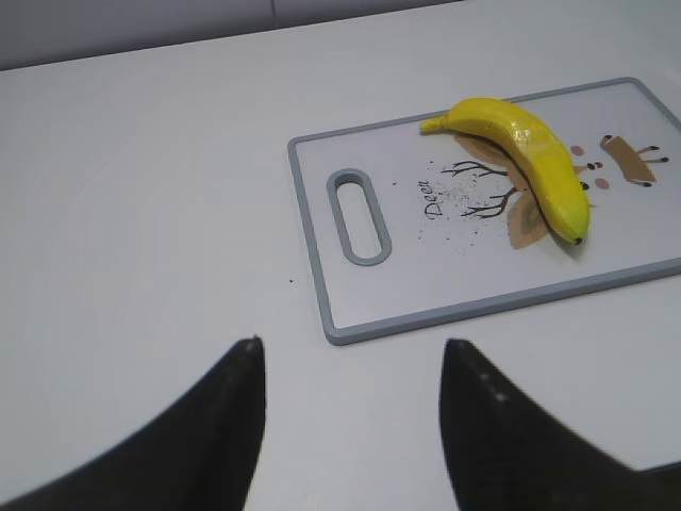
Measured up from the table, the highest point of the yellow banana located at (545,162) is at 4 cm.
